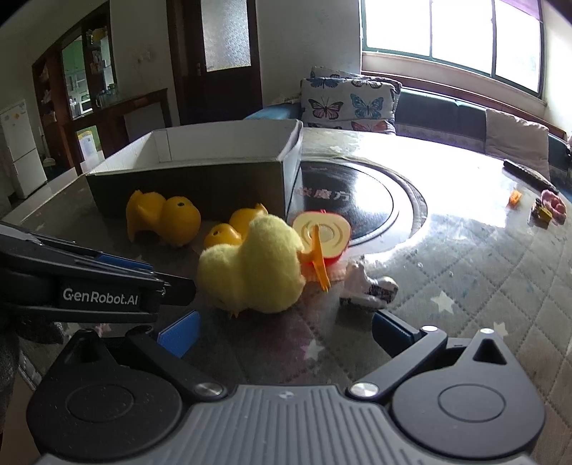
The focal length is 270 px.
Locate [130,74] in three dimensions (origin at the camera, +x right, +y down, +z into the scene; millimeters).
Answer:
(-1578, -1766, 1939)

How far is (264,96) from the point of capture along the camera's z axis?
6.196ft

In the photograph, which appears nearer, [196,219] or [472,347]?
[472,347]

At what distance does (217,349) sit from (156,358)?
11.2 centimetres

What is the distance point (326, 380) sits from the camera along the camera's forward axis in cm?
15.1

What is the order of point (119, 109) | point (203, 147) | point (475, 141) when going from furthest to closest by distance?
point (119, 109) > point (475, 141) > point (203, 147)

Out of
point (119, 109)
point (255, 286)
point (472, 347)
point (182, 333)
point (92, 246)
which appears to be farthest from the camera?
point (119, 109)

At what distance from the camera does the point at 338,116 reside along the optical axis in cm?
147.3

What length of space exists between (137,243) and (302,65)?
197.9cm

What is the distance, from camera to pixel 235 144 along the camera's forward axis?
16.67 inches

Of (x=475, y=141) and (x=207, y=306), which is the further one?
(x=475, y=141)

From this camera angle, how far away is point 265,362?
163mm

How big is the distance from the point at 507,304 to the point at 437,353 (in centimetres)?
18.5

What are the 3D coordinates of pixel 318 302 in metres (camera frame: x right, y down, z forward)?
(0.026, 0.042, 0.201)

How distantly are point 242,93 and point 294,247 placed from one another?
2.365 m

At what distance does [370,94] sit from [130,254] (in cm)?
162.2

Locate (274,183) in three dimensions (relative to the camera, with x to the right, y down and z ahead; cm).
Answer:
(-1.1, -6.3, 25.9)

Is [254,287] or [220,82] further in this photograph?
[220,82]

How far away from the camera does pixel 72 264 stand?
0.213 feet

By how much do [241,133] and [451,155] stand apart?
0.442 m

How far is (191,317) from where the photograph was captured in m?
0.115

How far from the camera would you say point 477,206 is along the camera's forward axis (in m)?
0.308

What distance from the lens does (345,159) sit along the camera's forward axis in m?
0.438
